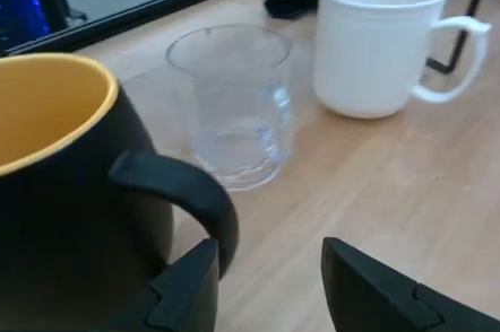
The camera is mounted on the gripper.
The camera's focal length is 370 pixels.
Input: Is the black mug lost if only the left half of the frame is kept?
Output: No
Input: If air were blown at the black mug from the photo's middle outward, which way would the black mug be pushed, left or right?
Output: Left
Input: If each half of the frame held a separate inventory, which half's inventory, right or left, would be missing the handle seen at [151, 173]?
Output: Right
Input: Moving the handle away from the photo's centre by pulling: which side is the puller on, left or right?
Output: Left
